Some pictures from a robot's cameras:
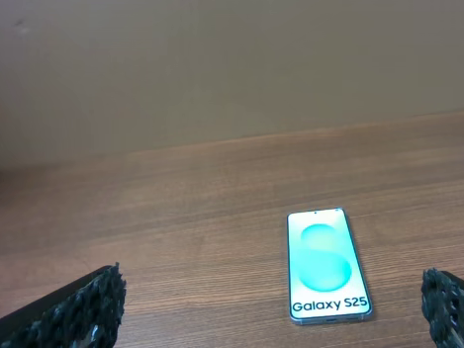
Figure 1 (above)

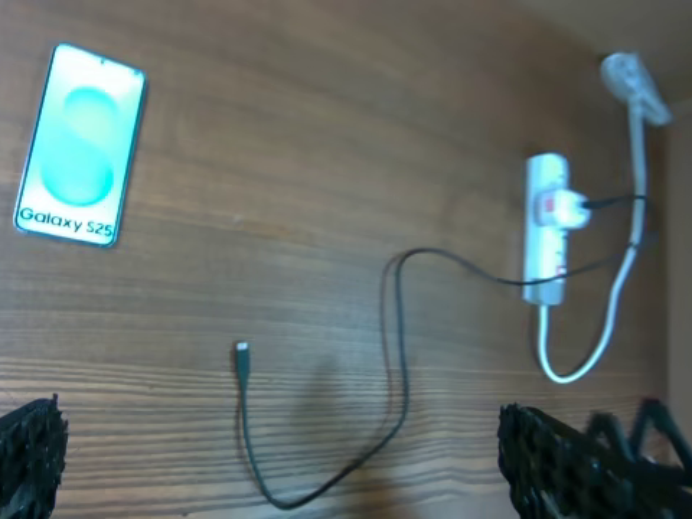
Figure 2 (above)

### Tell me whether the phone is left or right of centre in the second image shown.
left

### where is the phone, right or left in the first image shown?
right

